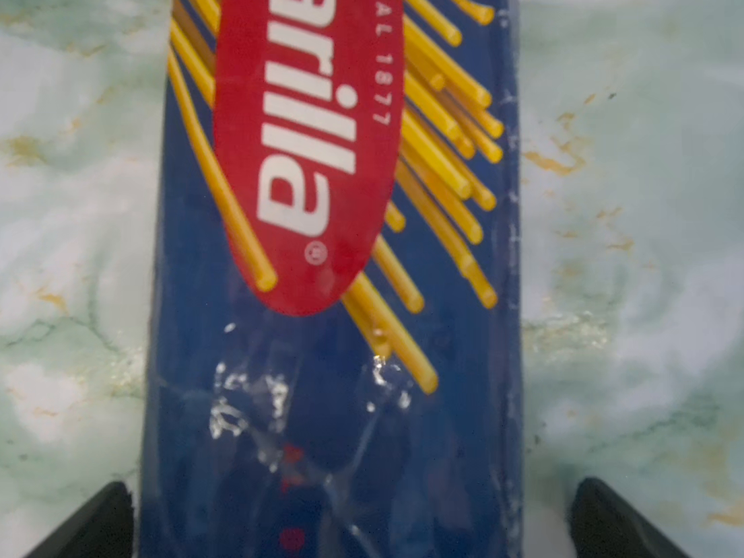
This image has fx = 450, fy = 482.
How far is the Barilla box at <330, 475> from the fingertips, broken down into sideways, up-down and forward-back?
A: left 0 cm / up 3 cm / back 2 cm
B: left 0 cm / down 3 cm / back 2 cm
A: left 0 cm / up 3 cm / back 2 cm
